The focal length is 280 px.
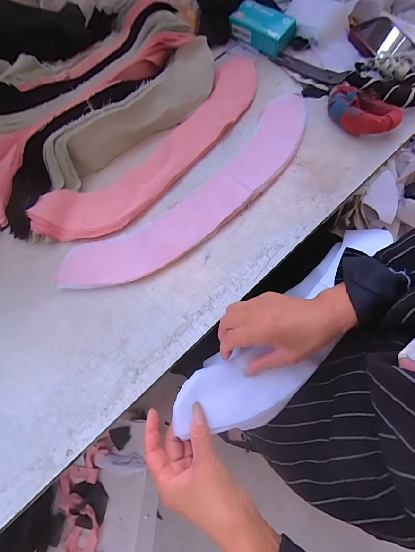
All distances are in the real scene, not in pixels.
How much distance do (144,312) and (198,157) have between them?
24.2 centimetres

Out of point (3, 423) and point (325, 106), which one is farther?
point (325, 106)

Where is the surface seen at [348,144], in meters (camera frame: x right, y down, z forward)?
(0.210, -0.197, 0.418)

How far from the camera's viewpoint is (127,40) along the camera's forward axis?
42.0cm

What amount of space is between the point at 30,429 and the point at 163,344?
0.172 metres

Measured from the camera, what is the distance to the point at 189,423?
29.6 cm

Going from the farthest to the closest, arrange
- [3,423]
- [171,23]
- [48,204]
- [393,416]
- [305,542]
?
[305,542] → [171,23] → [48,204] → [3,423] → [393,416]

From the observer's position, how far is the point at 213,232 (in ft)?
1.232

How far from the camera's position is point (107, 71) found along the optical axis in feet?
1.319

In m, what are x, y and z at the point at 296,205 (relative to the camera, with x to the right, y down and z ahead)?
(0.123, -0.097, 0.387)

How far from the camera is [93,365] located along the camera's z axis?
1.086 ft

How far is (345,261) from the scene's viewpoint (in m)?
0.333

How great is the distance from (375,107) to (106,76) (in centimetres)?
39.5

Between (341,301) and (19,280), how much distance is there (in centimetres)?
39.4

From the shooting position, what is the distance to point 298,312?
0.954 ft

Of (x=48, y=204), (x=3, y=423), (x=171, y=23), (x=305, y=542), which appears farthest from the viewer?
(x=305, y=542)

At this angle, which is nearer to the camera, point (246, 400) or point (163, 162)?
point (246, 400)

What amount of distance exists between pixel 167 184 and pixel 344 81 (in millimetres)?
326

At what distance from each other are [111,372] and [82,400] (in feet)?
0.142

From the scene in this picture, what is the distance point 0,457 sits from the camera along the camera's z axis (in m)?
0.304

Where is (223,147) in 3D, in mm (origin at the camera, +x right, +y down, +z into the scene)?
(24, -195, 424)

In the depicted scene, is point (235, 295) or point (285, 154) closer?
point (235, 295)

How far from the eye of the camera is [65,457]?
0.302 m
